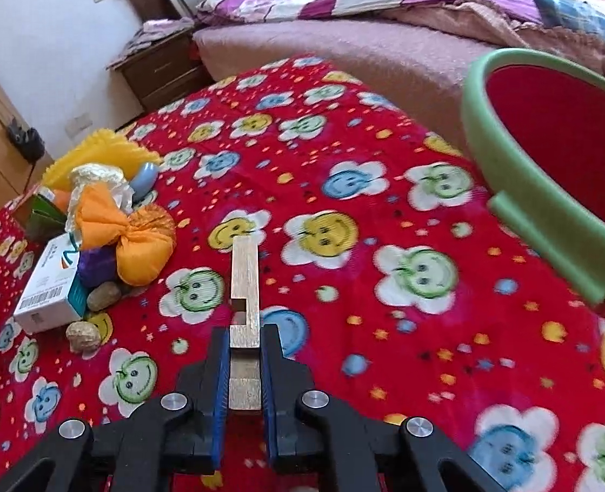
Q: How far away from the viewer does the spot at (397, 444) sit, in meters?
A: 0.067
Q: For this image, determine the depth of the flat tan cardboard strip at (245, 291). I need it in meters.
A: 0.133
Q: From the camera, how far is the white box at (50, 291), in meters?
A: 0.161
Q: Which is further off, the spot at (12, 444) or the spot at (134, 423)?
A: spot at (12, 444)
Q: From where this photo was taken, how far away is the spot at (101, 251), in meters?
A: 0.173
Q: What's the difference between how far the spot at (381, 195) is and how far the spot at (285, 401) is from the camera, in meters?
A: 0.100
Q: What's the depth of the spot at (100, 445) in this frame, in meters?
A: 0.055
Q: If I drew a straight line from the flat tan cardboard strip at (245, 291) to the spot at (381, 195), how long would it be, in meters?
A: 0.093
